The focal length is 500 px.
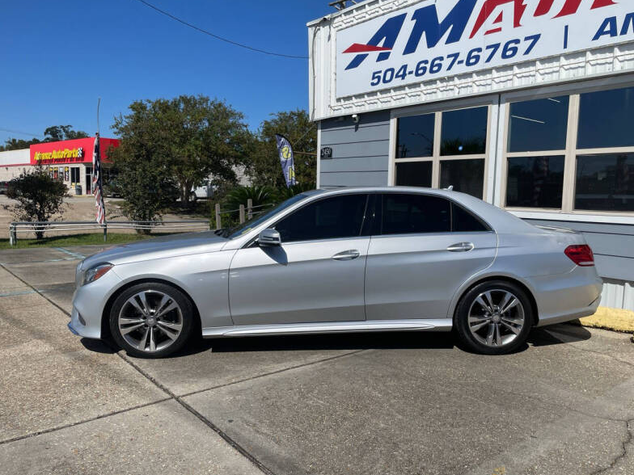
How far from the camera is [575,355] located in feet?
15.5

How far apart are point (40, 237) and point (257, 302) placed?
1473cm

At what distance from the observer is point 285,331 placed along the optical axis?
14.2 feet

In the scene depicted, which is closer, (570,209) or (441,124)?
(570,209)

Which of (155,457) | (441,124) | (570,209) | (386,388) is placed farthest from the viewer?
(441,124)

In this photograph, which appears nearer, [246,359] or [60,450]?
[60,450]

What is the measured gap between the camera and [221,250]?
14.2 ft

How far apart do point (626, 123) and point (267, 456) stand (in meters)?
5.58

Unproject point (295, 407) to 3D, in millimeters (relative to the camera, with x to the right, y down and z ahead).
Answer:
(-150, 1194, 3473)

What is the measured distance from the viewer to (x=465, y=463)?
281 cm

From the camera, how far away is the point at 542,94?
21.4 ft

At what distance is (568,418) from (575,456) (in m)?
0.54

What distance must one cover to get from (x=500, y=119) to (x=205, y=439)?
19.3 feet

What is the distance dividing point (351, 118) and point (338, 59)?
3.91 ft

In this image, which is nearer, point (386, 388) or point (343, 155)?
point (386, 388)

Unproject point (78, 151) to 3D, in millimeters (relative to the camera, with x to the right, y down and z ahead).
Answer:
(-23092, -8325, 47889)

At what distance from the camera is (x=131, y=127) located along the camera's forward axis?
99.4 feet

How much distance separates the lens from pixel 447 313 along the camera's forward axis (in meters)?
4.49

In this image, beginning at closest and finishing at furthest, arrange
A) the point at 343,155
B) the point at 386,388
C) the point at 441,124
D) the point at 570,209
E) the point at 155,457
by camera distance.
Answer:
the point at 155,457 → the point at 386,388 → the point at 570,209 → the point at 441,124 → the point at 343,155

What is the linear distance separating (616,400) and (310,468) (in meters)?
2.47

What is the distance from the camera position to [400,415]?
3369 mm

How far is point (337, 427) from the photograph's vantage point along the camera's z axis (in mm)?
3197

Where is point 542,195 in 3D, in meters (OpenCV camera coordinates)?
(3.02, -0.57, 6.64)
